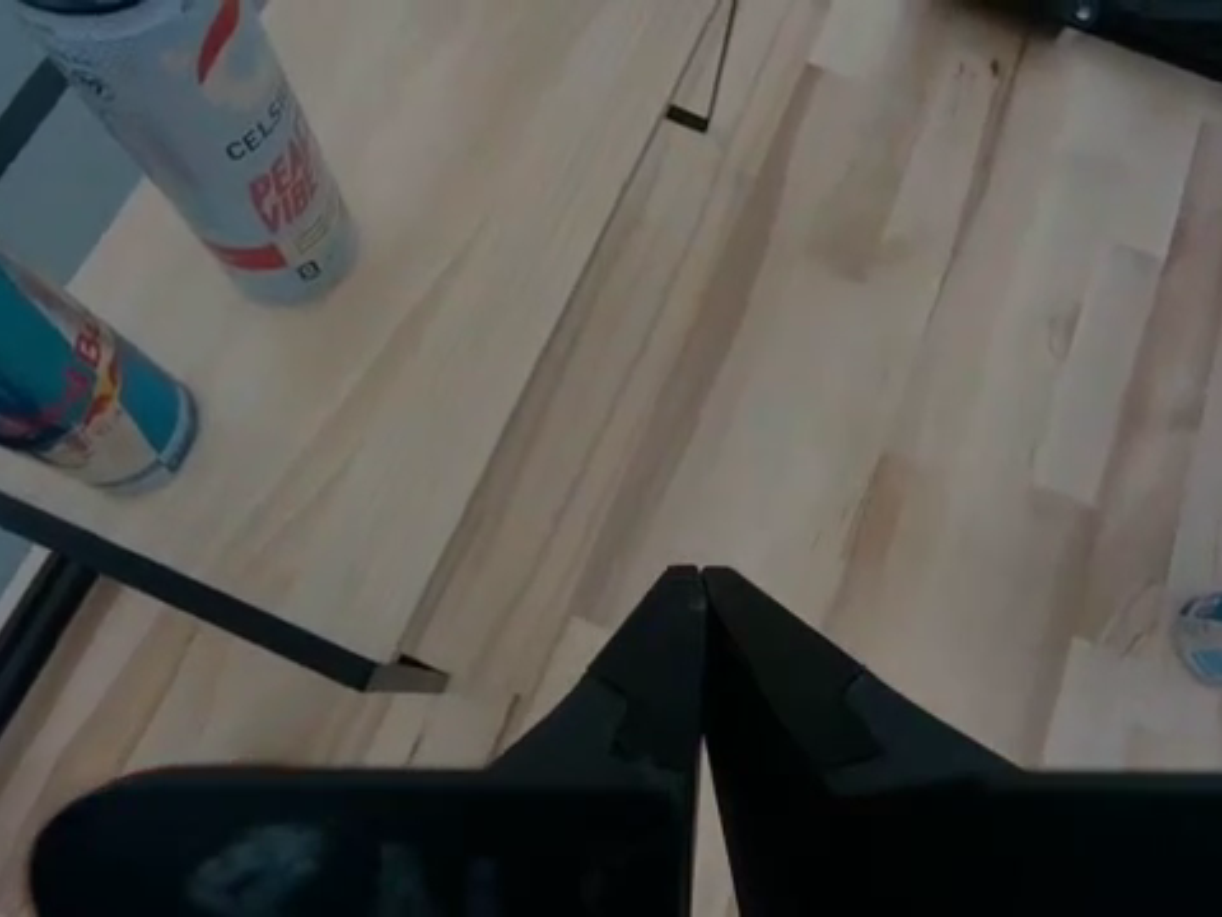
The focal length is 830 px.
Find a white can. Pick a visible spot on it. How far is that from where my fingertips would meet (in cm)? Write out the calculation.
Where the fingertips would meet: at (708, 610), depth: about 11.0 cm
White can: at (171, 64), depth: about 22.2 cm
Ahead = object depth - fingertip depth = 22.2 - 11.0 = 11.2 cm
Right of the fingertips: about -13.5 cm
Down from the fingertips: about -12.8 cm
Distance = sqrt(ahead^2 + right^2 + down^2) = sqrt(11.2^2 + (-13.5)^2 + (-12.8)^2) = 21.7 cm
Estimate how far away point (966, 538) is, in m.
0.494
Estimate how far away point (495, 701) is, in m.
0.451
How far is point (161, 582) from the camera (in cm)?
28.1
